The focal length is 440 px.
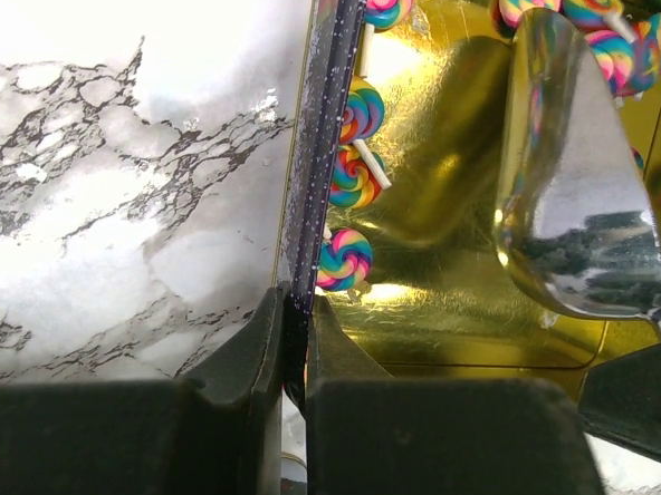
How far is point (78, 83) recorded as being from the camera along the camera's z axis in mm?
142

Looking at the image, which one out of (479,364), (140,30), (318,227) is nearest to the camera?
(318,227)

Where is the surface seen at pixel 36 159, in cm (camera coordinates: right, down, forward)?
(-9.8, -2.9, 14.3)

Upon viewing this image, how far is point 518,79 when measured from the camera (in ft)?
0.47

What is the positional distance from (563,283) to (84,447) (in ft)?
0.39

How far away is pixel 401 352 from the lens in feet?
0.63

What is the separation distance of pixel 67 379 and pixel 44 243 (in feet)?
0.17

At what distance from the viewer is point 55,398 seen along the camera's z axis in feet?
0.11

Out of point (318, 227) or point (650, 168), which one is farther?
point (650, 168)

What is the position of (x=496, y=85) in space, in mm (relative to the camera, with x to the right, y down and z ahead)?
(67, -65, 176)

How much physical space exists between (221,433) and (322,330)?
0.06 m

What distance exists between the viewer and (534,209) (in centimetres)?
12.0

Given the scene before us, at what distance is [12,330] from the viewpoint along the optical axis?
151 millimetres

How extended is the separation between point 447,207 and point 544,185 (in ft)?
0.21

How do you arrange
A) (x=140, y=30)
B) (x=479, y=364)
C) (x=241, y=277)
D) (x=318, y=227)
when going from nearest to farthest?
(x=318, y=227)
(x=140, y=30)
(x=241, y=277)
(x=479, y=364)

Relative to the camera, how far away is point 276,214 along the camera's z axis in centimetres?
16.9

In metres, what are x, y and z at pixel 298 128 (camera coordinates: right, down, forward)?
(-0.011, -0.041, 0.152)

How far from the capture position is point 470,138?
17.9 centimetres

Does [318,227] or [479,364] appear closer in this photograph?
[318,227]

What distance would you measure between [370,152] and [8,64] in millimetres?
122

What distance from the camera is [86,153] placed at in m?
0.15

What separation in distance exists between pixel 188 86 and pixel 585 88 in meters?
0.13

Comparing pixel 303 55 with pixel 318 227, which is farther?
pixel 303 55
